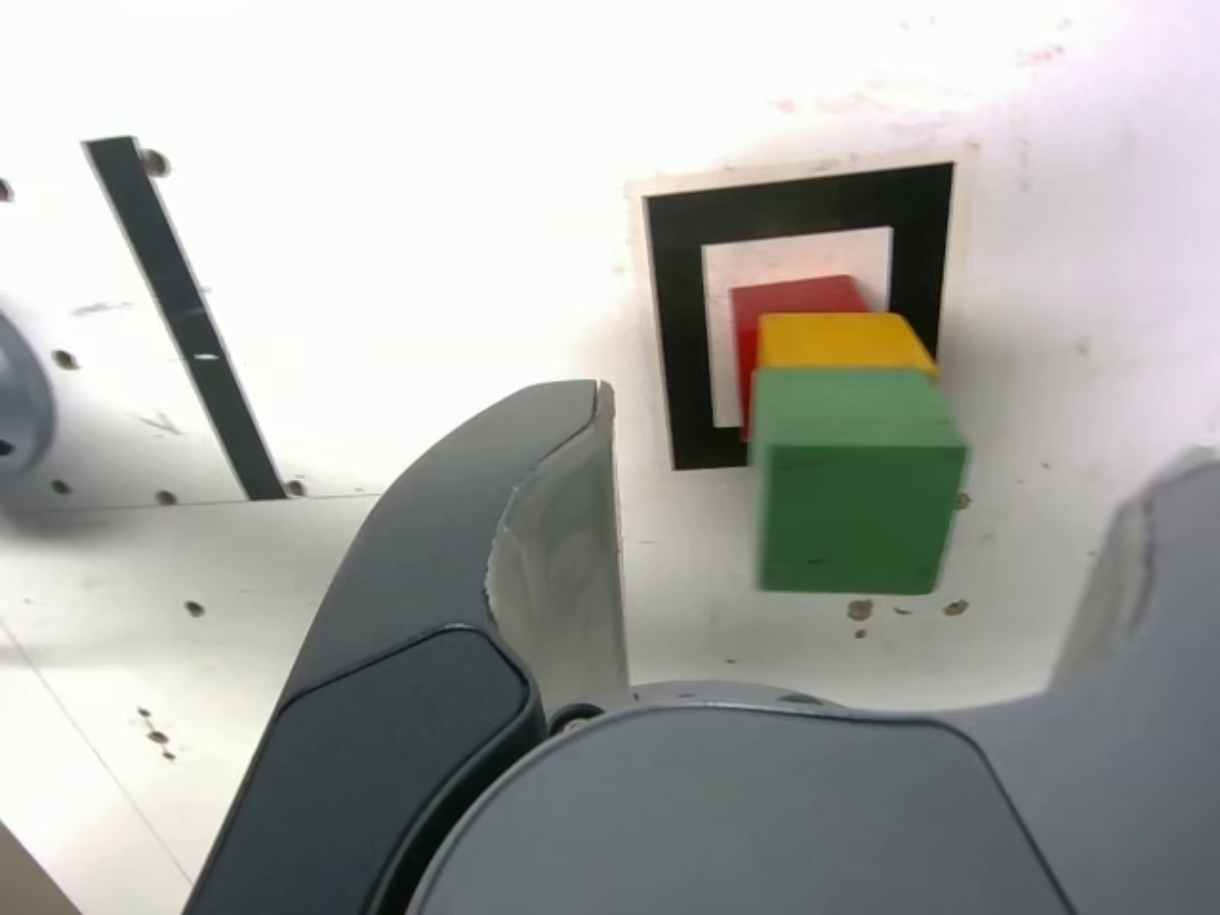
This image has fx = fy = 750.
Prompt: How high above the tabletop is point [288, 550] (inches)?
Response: 0.0 inches

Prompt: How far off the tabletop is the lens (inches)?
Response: 10.0 inches

